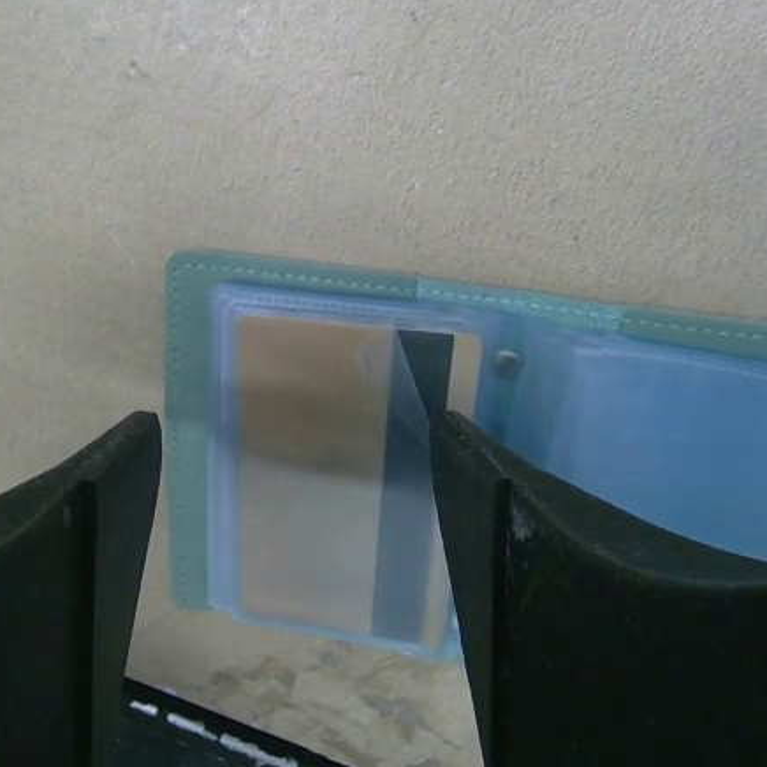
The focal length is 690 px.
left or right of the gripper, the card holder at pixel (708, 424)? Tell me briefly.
Right for the card holder at pixel (708, 424).
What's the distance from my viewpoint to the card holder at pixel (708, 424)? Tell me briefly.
About 146 millimetres.
